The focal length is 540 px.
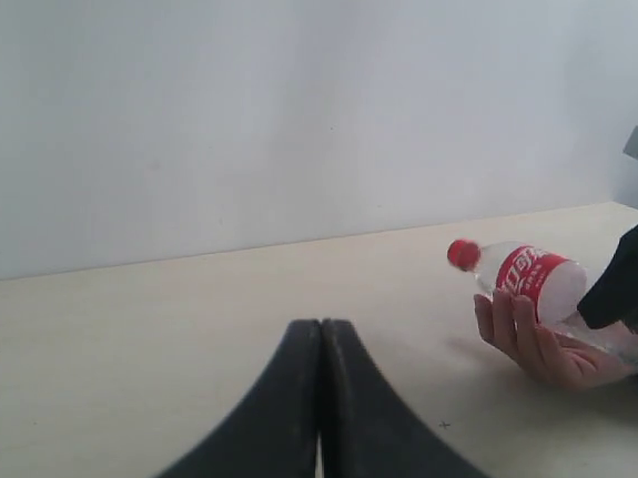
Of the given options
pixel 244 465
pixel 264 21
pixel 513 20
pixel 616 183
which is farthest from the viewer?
pixel 616 183

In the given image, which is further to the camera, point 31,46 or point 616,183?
point 616,183

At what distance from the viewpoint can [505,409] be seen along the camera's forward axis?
0.47 m

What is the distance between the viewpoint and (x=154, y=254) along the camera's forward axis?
0.69 meters

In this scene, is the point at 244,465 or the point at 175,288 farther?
the point at 175,288

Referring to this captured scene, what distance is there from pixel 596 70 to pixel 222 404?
74.1 cm

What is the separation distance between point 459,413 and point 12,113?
1.693ft

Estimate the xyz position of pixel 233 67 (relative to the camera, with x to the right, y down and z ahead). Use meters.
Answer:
(-0.098, -0.198, 0.621)

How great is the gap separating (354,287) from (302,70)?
0.889ft

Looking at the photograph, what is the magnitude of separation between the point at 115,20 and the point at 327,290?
1.216 ft

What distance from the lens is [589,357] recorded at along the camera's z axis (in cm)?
43.3

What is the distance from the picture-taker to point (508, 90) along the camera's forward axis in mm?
789

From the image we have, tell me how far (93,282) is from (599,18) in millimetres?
779

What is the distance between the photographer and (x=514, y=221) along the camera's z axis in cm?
90.7

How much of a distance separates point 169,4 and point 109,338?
345 mm

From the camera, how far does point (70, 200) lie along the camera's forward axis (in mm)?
620

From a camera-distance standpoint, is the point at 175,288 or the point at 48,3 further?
the point at 175,288

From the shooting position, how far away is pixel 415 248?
0.78 m

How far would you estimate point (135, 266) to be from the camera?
0.69 m

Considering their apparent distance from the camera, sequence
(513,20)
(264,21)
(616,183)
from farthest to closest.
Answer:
(616,183) → (513,20) → (264,21)

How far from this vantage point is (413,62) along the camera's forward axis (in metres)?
0.71

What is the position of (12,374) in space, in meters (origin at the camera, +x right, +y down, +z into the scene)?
(-0.264, 0.116, 0.481)

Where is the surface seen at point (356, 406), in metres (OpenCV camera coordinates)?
(0.006, 0.025, 0.083)
